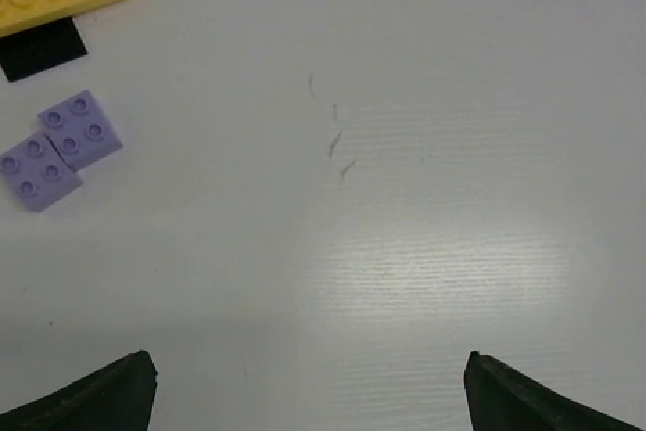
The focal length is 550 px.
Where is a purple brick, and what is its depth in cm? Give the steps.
Position in the image: (82, 135)
Opposite edges: (54, 145), (104, 116)
Size in the image = √((104 - 54)² + (145 - 116)²) = 58 px
Physical size ≈ 3.2 cm
Depth = focal length × physical size / size in the image = 550 × 3.2 / 58 = 30.3 cm
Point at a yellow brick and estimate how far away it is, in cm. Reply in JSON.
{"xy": [4, 0], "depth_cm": 29.6}
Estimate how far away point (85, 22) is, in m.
0.32
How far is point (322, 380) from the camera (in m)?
0.34
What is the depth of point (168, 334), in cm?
32.9
